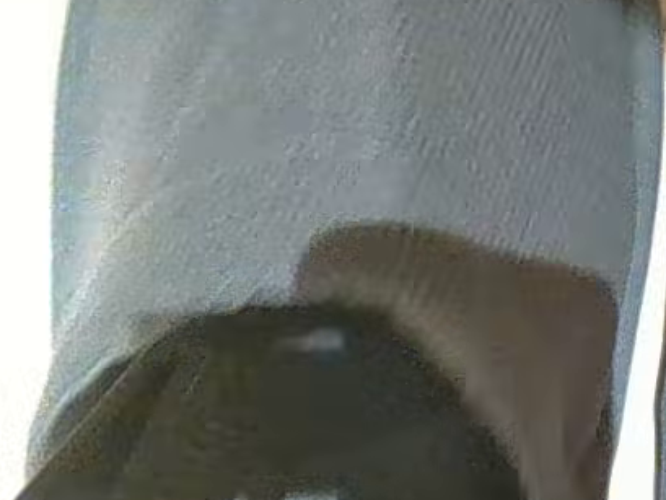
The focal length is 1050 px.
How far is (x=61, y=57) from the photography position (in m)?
0.209

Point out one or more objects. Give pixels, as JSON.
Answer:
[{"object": "slippers", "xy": [635, 204]}]

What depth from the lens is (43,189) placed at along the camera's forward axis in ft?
0.671

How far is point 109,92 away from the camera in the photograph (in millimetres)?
186

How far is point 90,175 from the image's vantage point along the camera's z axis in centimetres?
18.6
